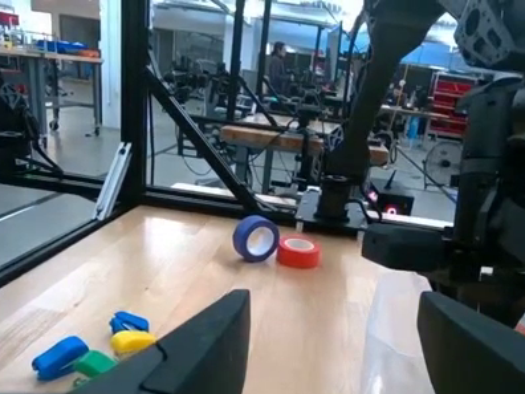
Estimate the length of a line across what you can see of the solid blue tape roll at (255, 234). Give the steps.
Physical size ≈ 6.0 cm
Opposite edges: (235, 229), (274, 249)
Size in pixels = √((274 - 235)² + (249 - 229)²) = 44 px
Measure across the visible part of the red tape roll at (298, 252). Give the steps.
Physical size ≈ 6.0 cm
Opposite edges: (277, 249), (319, 255)
Size in pixels = √((319 - 277)² + (255 - 249)²) = 42 px
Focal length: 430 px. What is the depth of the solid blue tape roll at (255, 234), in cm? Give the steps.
Depth = focal length · physical size / size in pixels = 430 · 6.0 / 44 = 58.6 cm
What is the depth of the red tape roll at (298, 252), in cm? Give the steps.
Depth = focal length · physical size / size in pixels = 430 · 6.0 / 42 = 61.4 cm
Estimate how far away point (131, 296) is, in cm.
47.1
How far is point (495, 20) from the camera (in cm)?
29.4
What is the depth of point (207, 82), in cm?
224.0
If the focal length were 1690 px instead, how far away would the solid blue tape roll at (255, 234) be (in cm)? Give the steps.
Depth = focal length · physical size / size in pixels = 1690 · 6.0 / 44 = 230.5 cm
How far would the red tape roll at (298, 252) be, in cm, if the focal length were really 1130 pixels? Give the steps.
Depth = focal length · physical size / size in pixels = 1130 · 6.0 / 42 = 161.4 cm
